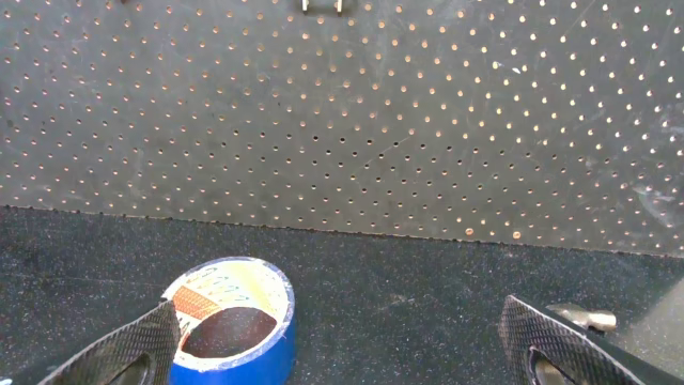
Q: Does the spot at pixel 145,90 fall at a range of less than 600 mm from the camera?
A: yes
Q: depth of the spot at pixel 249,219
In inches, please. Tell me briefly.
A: From where the picture was taken, the spot at pixel 249,219 is about 15.0 in away.
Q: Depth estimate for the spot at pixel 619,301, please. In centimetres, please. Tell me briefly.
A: The spot at pixel 619,301 has a depth from the camera of 31.7 cm.
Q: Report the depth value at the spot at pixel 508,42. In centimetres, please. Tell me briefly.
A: The depth of the spot at pixel 508,42 is 29.3 cm.
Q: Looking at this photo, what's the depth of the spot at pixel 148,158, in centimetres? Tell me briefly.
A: From the viewpoint of this photo, the spot at pixel 148,158 is 35.6 cm away.
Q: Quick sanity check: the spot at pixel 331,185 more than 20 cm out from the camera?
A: yes
